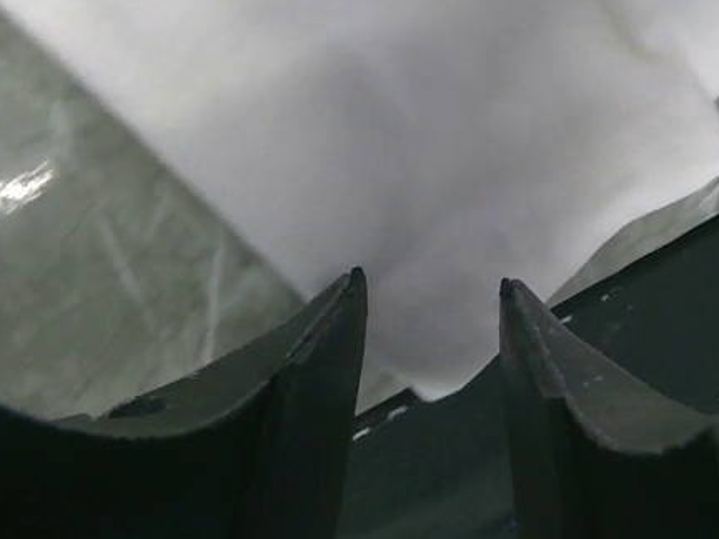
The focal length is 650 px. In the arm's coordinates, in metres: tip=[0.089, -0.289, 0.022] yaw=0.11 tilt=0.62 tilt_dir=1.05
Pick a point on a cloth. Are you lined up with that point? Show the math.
Cloth: at (431, 47)
Spot straight below the gripper: (413, 267)
Error right in the picture ~ 0.005 m
Error up in the picture ~ 0.053 m
Picture right, in the arm's axes = (cos(yaw), sin(yaw)) = (cos(0.11), sin(0.11)) = (0.994, 0.110)
Picture up, in the arm's axes = (-sin(yaw), cos(yaw)) = (-0.110, 0.994)
Move = error right * picture right + error up * picture up = 0.005 * (0.994, 0.110) + 0.053 * (-0.110, 0.994) = (-0.001, 0.053) m
Target = tip + move = (0.089, -0.289) + (-0.001, 0.053) = (0.088, -0.236) m
Distance to move = sqrt((-0.001)**2 + 0.053**2) = 0.053 m
Lined up (within 0.02 m)? 0.053 >= 0.02, so no
